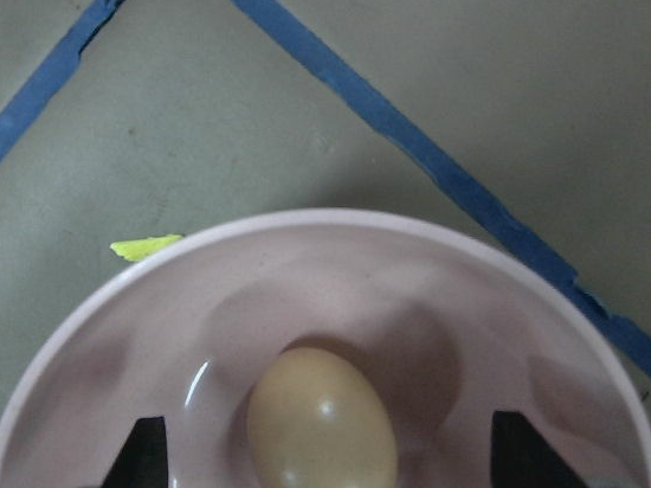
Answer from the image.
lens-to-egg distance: 15 centimetres.
